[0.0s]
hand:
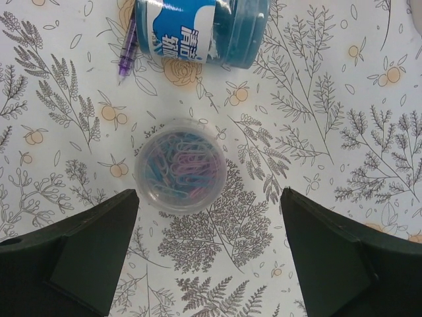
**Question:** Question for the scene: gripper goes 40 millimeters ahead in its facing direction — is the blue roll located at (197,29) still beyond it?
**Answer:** Yes

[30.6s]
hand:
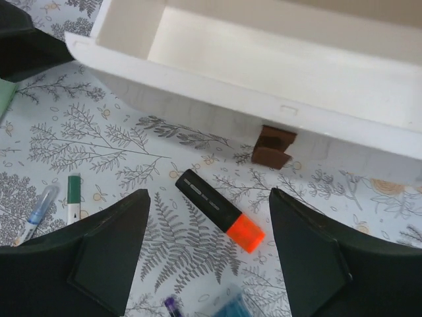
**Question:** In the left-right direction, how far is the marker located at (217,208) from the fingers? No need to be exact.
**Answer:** That's 7 millimeters right.

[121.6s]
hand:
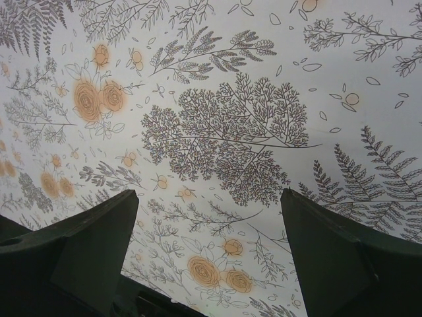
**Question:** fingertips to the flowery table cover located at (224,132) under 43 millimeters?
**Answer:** No

